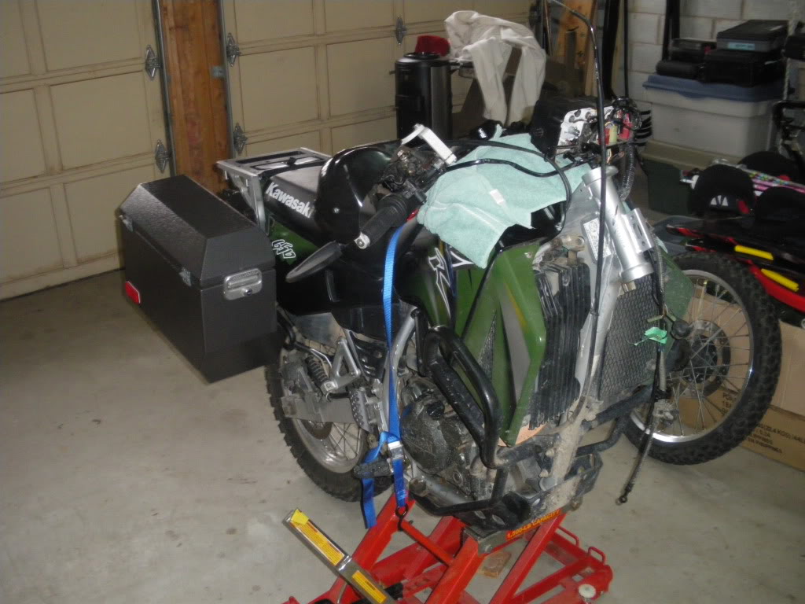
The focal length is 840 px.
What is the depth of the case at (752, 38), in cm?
512.2
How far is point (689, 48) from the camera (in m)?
5.312
